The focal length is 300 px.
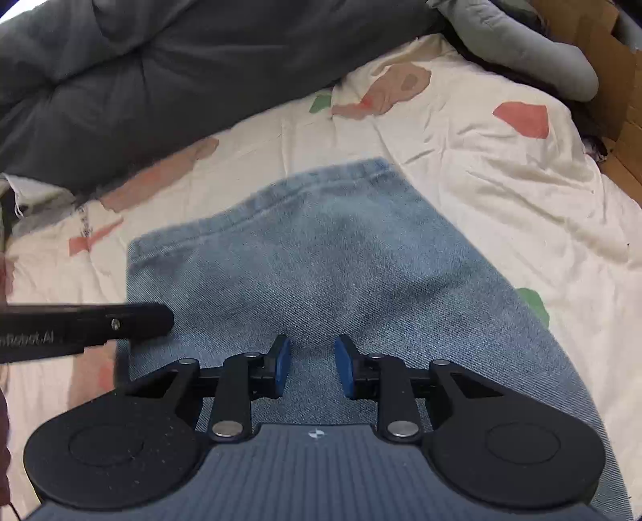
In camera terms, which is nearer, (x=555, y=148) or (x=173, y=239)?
(x=173, y=239)

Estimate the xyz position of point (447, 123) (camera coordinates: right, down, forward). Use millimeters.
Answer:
(140, -165, 279)

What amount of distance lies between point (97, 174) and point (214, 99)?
0.783 ft

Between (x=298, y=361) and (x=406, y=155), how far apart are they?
0.750ft

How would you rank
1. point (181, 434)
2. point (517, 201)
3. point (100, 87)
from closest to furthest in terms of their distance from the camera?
1. point (181, 434)
2. point (517, 201)
3. point (100, 87)

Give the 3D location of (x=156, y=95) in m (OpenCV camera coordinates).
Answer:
(-0.243, -0.261, 0.333)

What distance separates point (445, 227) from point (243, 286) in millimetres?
126

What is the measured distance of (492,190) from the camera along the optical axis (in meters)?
0.232

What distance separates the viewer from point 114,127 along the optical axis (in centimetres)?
33.3

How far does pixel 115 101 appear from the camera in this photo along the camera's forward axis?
1.027 feet

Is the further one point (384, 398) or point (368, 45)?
point (368, 45)

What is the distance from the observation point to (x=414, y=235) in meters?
0.171

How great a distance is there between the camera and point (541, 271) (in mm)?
183

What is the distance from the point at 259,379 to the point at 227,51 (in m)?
0.436

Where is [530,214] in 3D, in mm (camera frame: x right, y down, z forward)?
(187, -52, 214)

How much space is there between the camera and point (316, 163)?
289 millimetres

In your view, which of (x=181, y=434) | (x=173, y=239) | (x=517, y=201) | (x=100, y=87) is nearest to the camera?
(x=181, y=434)

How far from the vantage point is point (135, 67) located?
0.299 m

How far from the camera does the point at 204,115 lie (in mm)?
380

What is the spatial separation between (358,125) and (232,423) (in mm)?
342

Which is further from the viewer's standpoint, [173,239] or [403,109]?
[403,109]

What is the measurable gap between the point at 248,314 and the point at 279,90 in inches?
14.86

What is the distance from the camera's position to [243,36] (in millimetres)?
314
